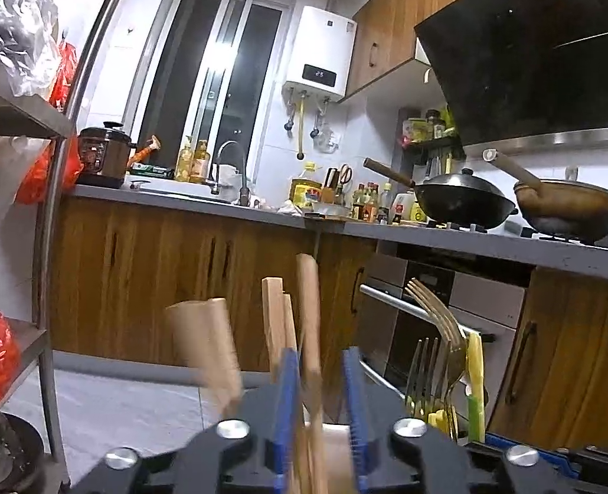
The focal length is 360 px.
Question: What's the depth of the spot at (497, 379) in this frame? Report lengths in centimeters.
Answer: 57.1 centimeters.

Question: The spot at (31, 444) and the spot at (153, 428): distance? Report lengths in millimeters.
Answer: 547 millimeters.

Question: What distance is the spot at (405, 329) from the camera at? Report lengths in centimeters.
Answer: 88.7 centimeters.

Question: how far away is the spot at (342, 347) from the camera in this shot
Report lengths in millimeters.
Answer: 1201 millimeters.

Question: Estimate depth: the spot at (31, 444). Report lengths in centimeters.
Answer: 57.3 centimeters.

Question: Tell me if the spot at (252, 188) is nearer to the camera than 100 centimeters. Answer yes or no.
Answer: No.

